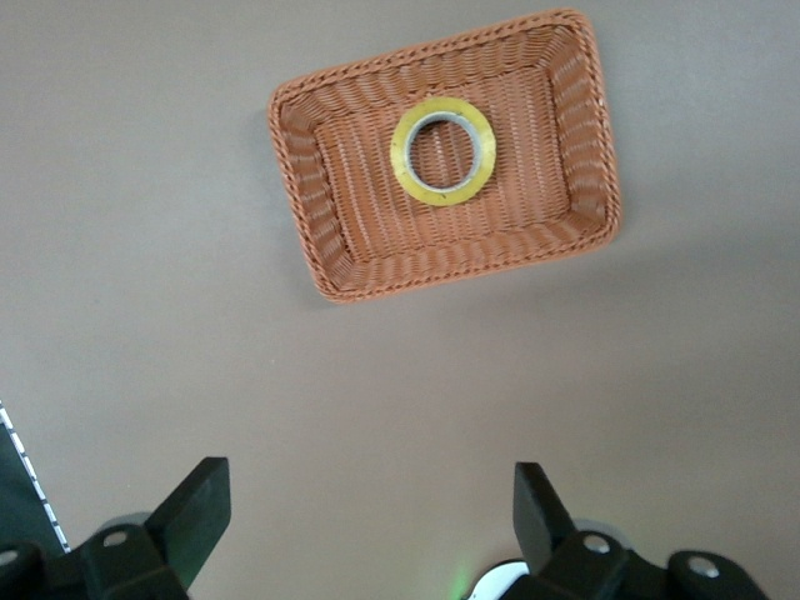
1. If a label said the tape is shorter than the brown basket seen at (529, 69), would the label be inaccurate?
A. no B. yes
A
2. With pixel columns counted from the left edge, is the brown basket seen at (529, 69)'s column minus the centre column negative or positive?
A. positive B. negative
A
